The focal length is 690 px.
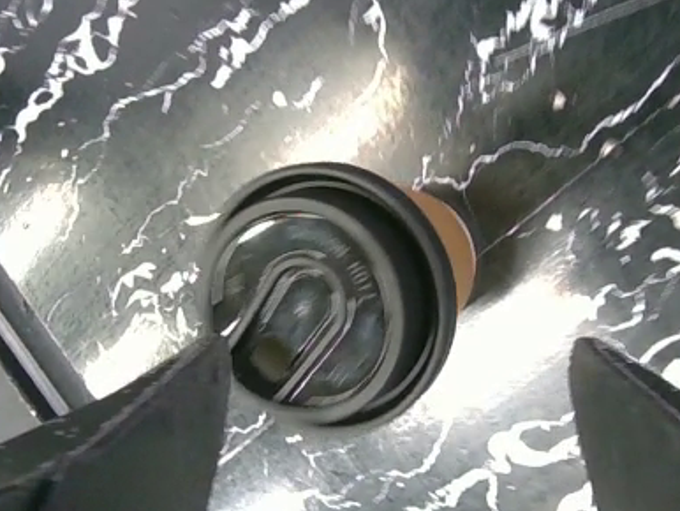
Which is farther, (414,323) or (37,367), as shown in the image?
(37,367)

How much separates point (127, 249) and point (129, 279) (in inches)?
0.63

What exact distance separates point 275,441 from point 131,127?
0.571ft

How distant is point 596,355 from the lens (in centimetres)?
12.6

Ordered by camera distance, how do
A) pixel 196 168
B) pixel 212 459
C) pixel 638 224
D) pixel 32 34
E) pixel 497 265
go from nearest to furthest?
1. pixel 212 459
2. pixel 638 224
3. pixel 497 265
4. pixel 196 168
5. pixel 32 34

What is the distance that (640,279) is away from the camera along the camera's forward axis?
26.5 centimetres

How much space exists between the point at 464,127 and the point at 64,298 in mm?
244

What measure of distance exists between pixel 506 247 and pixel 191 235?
0.522 ft

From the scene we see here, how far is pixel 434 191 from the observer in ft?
0.973

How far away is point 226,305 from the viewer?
22.2cm

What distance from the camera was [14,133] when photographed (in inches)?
15.51

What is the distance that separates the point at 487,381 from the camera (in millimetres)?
298

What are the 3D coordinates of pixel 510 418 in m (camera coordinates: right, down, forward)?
(0.074, 0.071, 0.296)

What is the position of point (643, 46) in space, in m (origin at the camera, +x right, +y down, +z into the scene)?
(0.116, -0.080, 0.253)

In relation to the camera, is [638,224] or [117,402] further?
[638,224]

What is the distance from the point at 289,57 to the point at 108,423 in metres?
0.247

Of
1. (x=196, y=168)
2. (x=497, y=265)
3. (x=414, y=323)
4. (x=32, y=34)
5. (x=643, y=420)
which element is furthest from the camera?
(x=32, y=34)

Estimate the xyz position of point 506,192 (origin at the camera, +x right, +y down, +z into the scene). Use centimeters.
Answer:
(7.0, -2.6, 28.3)

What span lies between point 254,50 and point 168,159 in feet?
0.236

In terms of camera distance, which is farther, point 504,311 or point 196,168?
point 196,168

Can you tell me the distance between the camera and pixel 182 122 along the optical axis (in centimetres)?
34.7

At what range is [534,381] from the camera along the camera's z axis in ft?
0.949

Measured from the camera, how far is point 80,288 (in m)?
0.390
